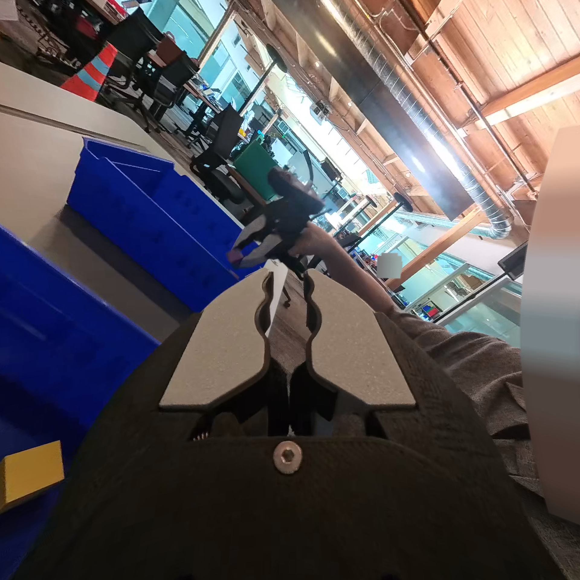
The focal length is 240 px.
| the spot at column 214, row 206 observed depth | 526 mm |
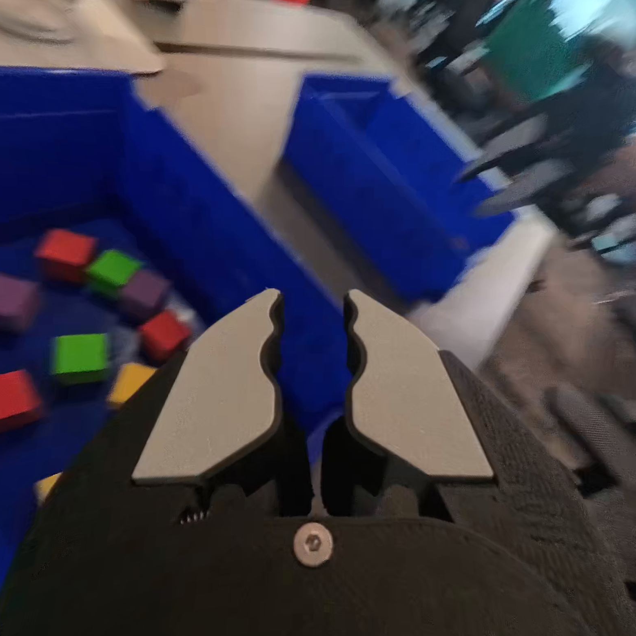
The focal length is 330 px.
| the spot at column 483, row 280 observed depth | 538 mm |
